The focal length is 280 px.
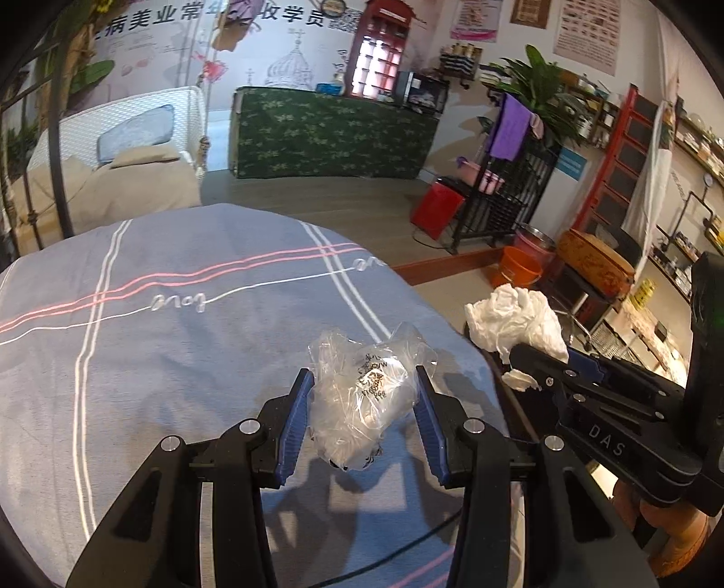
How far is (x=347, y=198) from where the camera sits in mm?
1795

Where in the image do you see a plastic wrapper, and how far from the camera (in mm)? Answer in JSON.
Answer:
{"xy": [362, 394], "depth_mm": 112}

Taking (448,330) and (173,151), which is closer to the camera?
(448,330)

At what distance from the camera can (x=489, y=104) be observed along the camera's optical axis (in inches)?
69.76

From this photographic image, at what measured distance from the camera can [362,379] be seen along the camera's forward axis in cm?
11.6

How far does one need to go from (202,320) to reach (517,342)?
26.2cm

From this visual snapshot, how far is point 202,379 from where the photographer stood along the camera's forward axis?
0.188 m

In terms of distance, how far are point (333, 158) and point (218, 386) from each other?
220.9 cm

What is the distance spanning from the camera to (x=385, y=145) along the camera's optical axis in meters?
2.174

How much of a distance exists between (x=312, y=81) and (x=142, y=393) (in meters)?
2.587

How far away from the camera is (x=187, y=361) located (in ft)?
0.644

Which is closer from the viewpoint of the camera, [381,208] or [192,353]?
[192,353]

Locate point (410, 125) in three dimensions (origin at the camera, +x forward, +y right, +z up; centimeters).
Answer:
(214.9, 42.8, 164.0)

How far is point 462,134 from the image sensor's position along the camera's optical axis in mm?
2129

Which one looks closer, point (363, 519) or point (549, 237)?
point (363, 519)

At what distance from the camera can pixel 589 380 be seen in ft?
0.355

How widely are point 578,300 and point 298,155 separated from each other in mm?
2201

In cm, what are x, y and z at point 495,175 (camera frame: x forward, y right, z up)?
(131.0, 73.8, 71.8)
